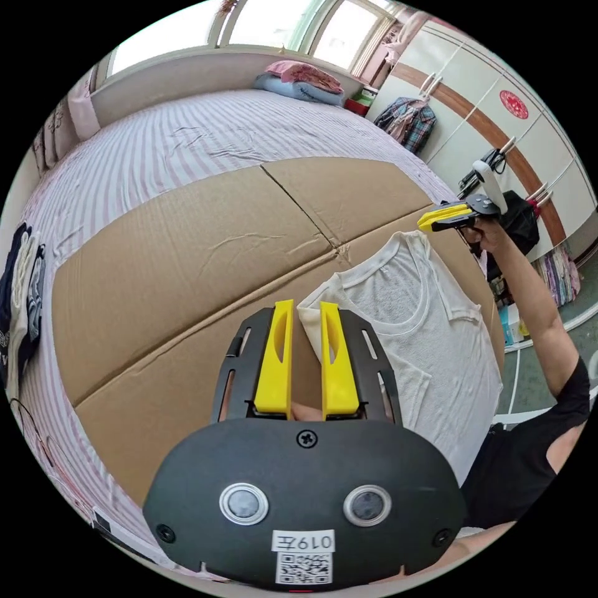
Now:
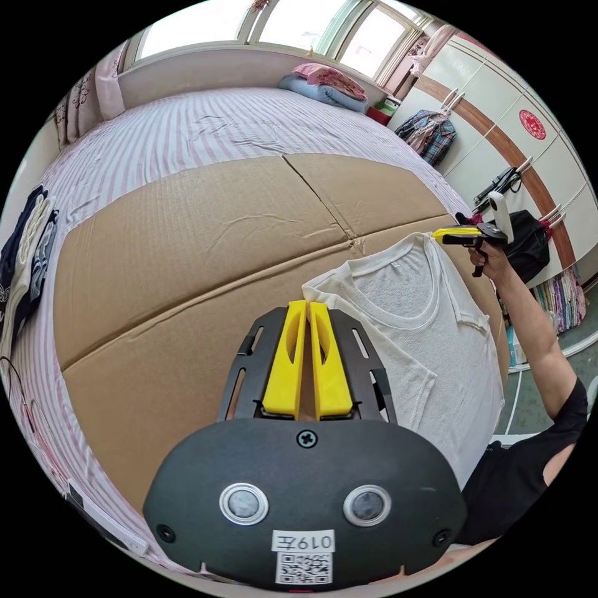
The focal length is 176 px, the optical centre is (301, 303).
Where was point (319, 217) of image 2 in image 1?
[302, 228]
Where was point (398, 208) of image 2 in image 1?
[383, 206]
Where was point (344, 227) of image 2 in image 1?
[328, 236]
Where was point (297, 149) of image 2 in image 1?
[275, 154]
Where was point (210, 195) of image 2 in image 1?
[191, 218]
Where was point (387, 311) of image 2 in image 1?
[376, 317]
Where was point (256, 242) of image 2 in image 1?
[242, 265]
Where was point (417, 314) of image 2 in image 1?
[408, 317]
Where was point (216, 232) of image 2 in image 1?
[201, 258]
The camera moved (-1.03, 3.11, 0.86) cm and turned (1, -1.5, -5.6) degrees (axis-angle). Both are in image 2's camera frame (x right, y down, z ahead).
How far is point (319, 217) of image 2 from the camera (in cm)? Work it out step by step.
In image 1: (302, 228)
Lens distortion: too large to triangulate
Estimated depth: about 31.5 cm
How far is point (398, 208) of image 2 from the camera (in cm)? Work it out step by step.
In image 1: (383, 206)
Lens distortion: too large to triangulate
Estimated depth: about 43.5 cm
